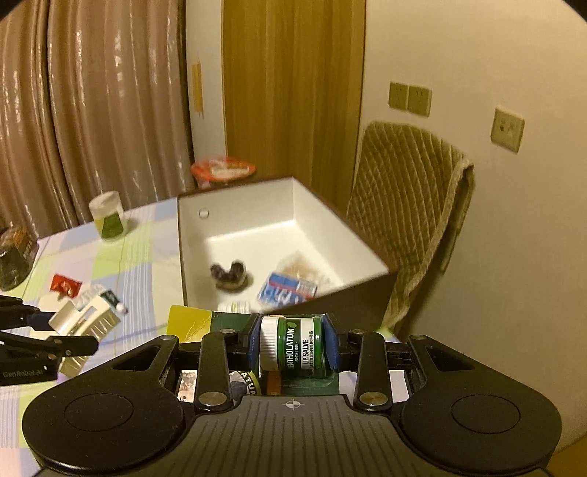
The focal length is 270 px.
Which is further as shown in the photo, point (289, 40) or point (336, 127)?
point (336, 127)

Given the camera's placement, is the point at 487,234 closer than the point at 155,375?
No

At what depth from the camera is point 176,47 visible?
3.389ft

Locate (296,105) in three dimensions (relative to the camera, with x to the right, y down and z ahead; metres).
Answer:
(0.013, -0.470, 0.777)

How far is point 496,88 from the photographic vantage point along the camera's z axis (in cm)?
42.6

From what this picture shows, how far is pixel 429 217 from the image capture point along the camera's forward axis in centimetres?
68.1

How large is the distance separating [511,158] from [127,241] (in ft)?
3.064

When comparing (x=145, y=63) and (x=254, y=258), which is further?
(x=145, y=63)

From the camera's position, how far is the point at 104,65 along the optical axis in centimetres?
92.8

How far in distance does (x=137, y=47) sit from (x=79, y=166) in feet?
2.432

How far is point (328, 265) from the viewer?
489 millimetres

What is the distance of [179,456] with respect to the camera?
0.119 ft

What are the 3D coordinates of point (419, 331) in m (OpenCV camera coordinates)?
(0.475, 0.290, 0.928)

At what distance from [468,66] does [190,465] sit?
818mm

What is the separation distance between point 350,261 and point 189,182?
1392mm

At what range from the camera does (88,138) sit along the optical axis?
1.088m

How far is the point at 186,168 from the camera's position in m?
1.469
